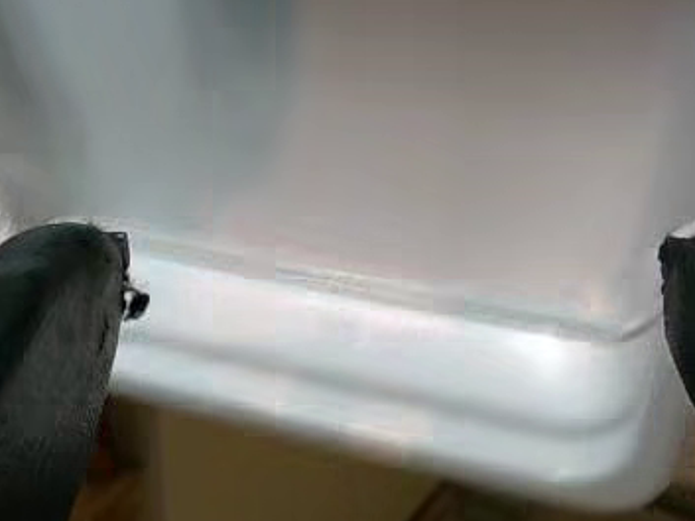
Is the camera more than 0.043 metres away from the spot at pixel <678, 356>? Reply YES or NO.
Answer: YES
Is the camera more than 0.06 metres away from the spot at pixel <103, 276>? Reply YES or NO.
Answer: YES
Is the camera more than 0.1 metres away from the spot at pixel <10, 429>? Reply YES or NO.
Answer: NO
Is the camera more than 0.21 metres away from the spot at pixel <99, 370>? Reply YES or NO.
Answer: NO
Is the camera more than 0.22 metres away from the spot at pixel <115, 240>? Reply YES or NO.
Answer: NO
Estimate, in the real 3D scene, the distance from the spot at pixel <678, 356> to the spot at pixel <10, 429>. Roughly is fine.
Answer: 8 centimetres
